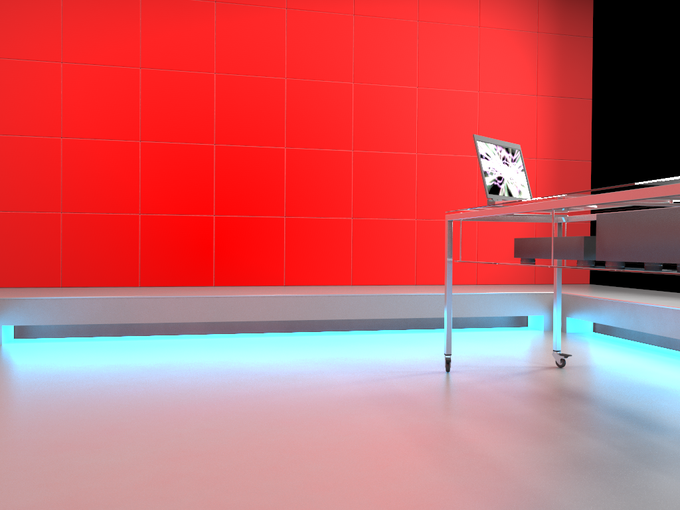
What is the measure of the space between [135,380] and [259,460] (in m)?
1.06

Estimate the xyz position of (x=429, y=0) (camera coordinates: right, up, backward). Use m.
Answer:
(0.68, 1.93, -4.47)

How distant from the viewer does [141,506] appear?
3.93ft

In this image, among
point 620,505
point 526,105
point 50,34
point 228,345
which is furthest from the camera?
point 526,105

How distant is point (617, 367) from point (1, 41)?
412 centimetres

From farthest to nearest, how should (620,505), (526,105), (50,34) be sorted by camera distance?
1. (526,105)
2. (50,34)
3. (620,505)

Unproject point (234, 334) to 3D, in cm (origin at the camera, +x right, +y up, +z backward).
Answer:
(-64, -48, -357)

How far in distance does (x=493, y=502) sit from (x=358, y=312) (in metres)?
2.34

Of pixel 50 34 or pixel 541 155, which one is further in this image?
pixel 541 155

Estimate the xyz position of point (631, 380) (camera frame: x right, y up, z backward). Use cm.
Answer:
(119, -51, -240)

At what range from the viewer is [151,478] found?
134 centimetres

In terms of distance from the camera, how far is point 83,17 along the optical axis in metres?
3.95

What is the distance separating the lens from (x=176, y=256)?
13.4 feet

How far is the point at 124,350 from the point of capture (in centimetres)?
300

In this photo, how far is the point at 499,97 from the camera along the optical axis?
460 cm

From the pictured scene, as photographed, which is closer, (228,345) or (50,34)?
(228,345)

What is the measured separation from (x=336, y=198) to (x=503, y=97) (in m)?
1.56

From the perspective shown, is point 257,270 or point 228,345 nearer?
point 228,345

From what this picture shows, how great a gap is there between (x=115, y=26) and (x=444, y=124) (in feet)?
8.02

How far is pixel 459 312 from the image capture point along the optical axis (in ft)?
12.1

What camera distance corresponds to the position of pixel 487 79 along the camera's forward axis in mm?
4580

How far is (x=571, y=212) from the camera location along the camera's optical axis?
96.2 inches

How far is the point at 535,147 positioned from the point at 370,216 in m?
1.47
